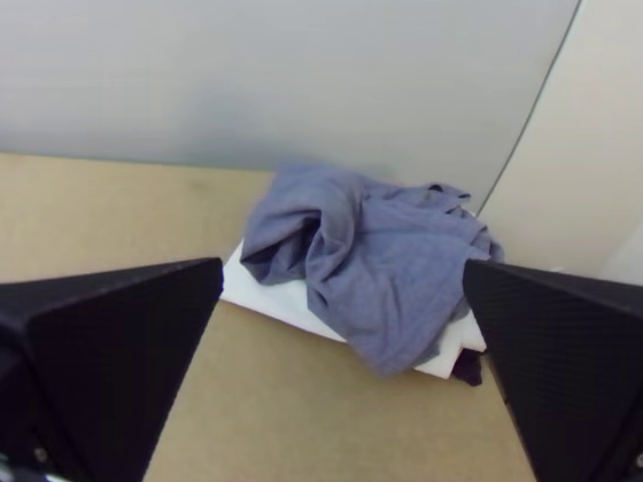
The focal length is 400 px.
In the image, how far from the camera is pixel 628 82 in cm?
63.9

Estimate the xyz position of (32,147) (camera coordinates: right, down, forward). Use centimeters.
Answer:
(-46.5, -12.3, 49.4)

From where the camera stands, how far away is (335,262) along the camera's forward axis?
323 millimetres

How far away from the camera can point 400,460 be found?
1.043 feet

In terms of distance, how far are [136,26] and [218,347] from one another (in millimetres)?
399

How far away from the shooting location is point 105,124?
1.656ft

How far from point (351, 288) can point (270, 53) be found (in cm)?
34.9

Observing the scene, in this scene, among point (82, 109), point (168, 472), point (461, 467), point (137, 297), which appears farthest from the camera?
point (82, 109)

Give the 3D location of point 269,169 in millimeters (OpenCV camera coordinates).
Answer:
(-86, -116, 633)

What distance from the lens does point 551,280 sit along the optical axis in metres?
0.070

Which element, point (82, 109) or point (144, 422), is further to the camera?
point (82, 109)

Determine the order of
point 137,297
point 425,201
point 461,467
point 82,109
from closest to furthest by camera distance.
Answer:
point 137,297, point 461,467, point 425,201, point 82,109

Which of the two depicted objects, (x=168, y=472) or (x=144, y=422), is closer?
(x=144, y=422)

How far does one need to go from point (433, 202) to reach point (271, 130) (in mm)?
290

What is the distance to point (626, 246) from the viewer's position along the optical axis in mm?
1258

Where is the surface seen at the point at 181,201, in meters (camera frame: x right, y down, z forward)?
(-0.179, -0.046, 0.485)

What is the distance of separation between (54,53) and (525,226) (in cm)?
107.8

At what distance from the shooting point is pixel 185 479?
0.889 ft

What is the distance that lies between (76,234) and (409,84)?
52.0 cm

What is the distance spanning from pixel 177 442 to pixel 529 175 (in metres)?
0.832

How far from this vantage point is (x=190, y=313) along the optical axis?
9.2 cm

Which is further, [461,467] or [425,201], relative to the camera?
[425,201]

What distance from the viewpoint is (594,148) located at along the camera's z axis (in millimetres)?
780
